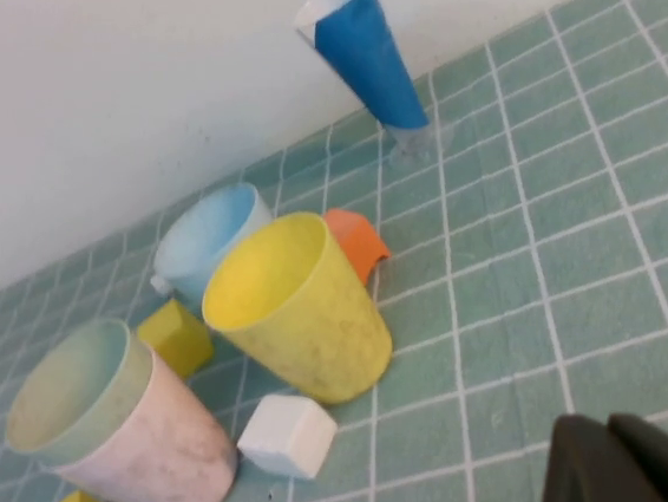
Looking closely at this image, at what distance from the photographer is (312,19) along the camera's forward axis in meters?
0.458

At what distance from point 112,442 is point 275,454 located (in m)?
0.079

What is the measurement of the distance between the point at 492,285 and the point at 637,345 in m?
0.088

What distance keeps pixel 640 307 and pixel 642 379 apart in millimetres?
39

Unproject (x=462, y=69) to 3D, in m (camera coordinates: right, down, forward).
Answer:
(0.099, -0.140, 0.561)

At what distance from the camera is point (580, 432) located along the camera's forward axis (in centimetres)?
10.5

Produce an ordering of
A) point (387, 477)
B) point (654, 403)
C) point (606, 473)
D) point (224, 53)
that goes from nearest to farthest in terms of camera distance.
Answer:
1. point (606, 473)
2. point (654, 403)
3. point (387, 477)
4. point (224, 53)

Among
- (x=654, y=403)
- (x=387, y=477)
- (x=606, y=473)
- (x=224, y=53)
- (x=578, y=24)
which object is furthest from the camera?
(x=224, y=53)

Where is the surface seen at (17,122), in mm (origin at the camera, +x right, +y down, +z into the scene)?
(-283, -115, 637)

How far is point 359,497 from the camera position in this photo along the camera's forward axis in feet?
1.123

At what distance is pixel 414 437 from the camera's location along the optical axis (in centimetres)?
35.0

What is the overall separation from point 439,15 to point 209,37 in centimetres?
18.2

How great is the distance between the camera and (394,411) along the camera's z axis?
0.367 meters

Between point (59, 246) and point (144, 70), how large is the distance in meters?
0.239

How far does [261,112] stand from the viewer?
62.0cm

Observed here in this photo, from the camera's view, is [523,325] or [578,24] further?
[578,24]

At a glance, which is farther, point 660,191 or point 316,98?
point 316,98

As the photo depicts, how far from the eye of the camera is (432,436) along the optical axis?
34.5 centimetres

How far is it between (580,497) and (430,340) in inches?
11.66

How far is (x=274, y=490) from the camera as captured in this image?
37.3cm

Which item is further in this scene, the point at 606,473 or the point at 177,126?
the point at 177,126

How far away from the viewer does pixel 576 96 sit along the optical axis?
0.463 m

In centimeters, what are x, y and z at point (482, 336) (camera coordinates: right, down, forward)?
(7.6, 4.4, 37.0)
